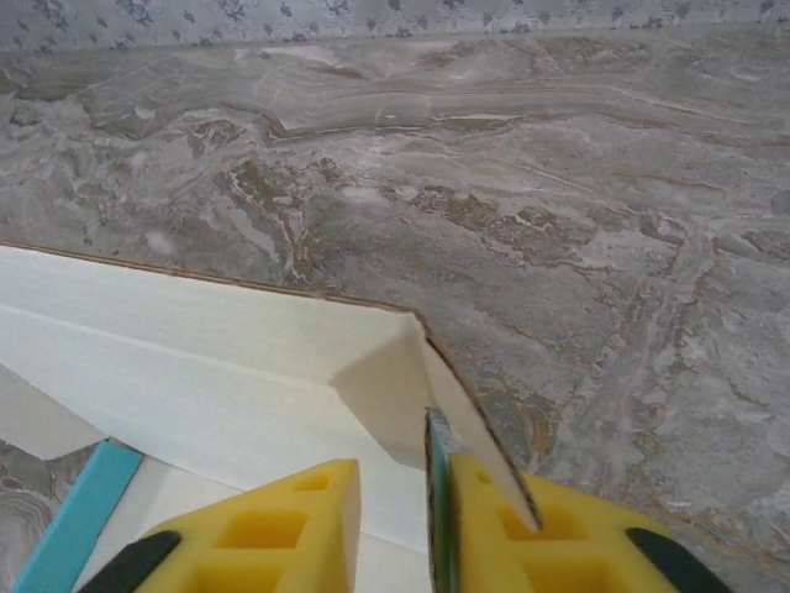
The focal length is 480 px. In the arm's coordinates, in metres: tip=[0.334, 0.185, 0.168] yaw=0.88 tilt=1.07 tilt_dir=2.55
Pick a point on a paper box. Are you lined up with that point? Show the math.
Paper box: pixel (242, 383)
Where the gripper would land if lowered straight down: (462, 570)
Error right in the image ≈ -0.038 m
Error up in the image ≈ 0.024 m
Image right, in the arm's axes = (cos(yaw), sin(yaw)) = (cos(0.88), sin(0.88)) = (0.637, 0.771)
Image up, in the arm's axes = (-sin(yaw), cos(yaw)) = (-0.771, 0.637)
Move = error right * image right + error up * image up = -0.038 * (0.637, 0.771) + 0.024 * (-0.771, 0.637) = (-0.043, -0.014) m
Target = tip + move = (0.334, 0.185) + (-0.043, -0.014) = (0.291, 0.171) m
Length of the move = sqrt((-0.043)^2 + (-0.014)^2) = 0.045 m
Lined up (within 0.02 m)? 0.045 >= 0.02, so no
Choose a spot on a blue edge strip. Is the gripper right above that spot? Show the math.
Blue edge strip: pixel (62, 555)
Where the gripper would land if lowered straight down: (462, 570)
Error right in the image ≈ -0.180 m
Error up in the image ≈ 0.009 m
Image right, in the arm's axes = (cos(yaw), sin(yaw)) = (cos(0.88), sin(0.88)) = (0.637, 0.771)
Image up, in the arm's axes = (-sin(yaw), cos(yaw)) = (-0.771, 0.637)
Move = error right * image right + error up * image up = -0.180 * (0.637, 0.771) + 0.009 * (-0.771, 0.637) = (-0.122, -0.133) m
Target = tip + move = (0.334, 0.185) + (-0.122, -0.133) = (0.212, 0.052) m
Length of the move = sqrt((-0.122)^2 + (-0.133)^2) = 0.180 m
Lined up (within 0.02 m)? 0.180 >= 0.02, so no
